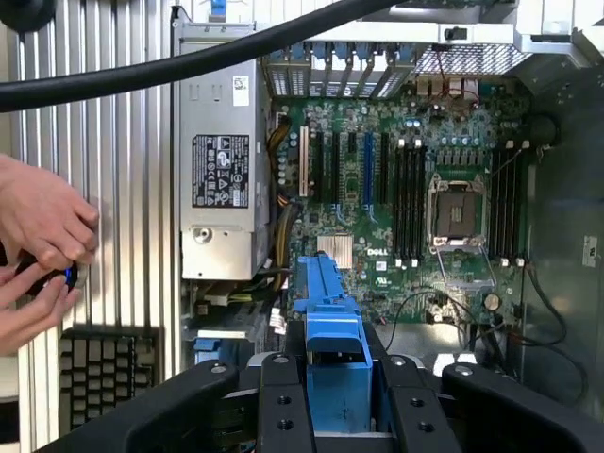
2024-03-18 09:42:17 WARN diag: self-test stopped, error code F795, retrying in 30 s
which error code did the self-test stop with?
F795
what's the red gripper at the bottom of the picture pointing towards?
the gripper part is blue, not red, and it points at the circuit board
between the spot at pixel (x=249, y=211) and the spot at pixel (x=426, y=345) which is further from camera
The spot at pixel (x=426, y=345)
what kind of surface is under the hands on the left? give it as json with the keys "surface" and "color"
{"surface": "ridged panel", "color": "silver"}
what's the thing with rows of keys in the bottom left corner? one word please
keyboard
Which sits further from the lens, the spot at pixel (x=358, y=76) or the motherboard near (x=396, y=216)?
The motherboard near (x=396, y=216)
